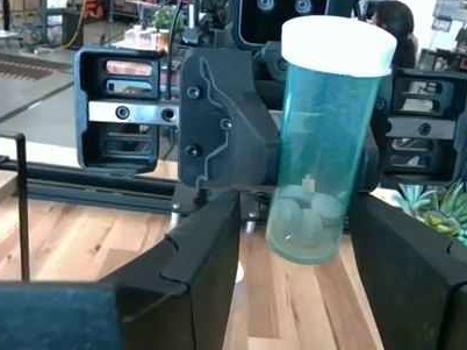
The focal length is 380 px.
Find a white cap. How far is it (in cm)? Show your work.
Pixel: (336, 45)
Endpoints: (281, 37), (392, 53)
Apparent size = sqrt((392 - 281)^2 + (53 - 37)^2) = 112 px
Actual size ≈ 2.7 cm
Depth = focal length * actual size / apparent size = 380 * 2.7 / 112 = 9.2 cm
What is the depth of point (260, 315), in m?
0.390
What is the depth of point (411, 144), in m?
0.179
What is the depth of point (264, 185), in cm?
10.6
